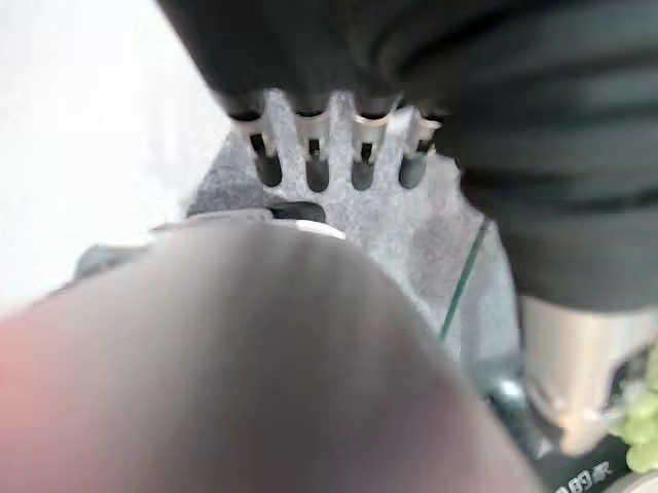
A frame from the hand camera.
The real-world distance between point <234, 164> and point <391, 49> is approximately 24.4 inches.
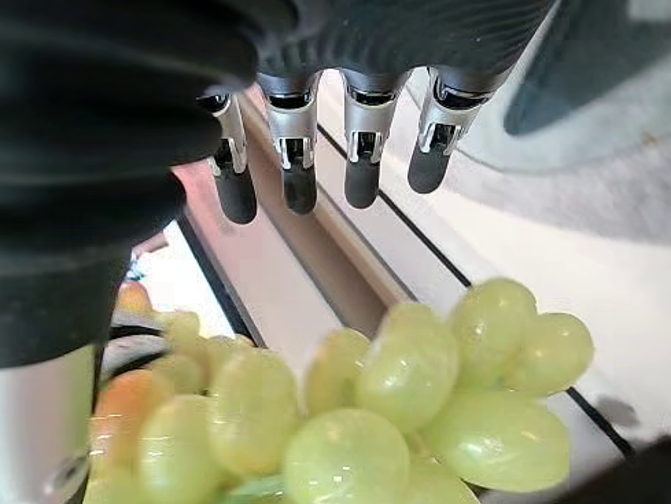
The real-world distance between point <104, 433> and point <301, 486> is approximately 1.8 inches.
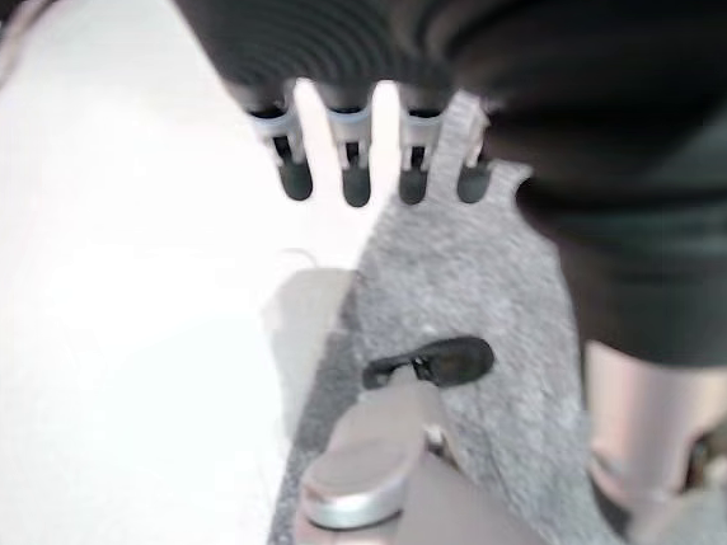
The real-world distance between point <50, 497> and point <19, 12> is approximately 30.0 inches.
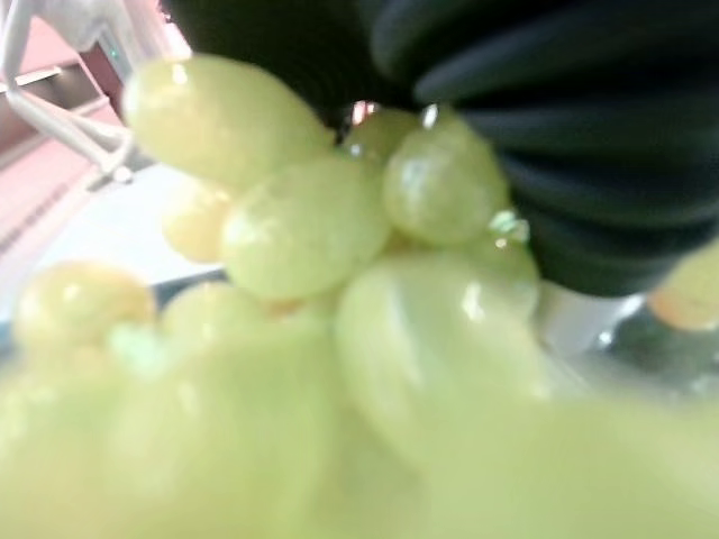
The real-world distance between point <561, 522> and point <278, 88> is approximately 3.7 inches.
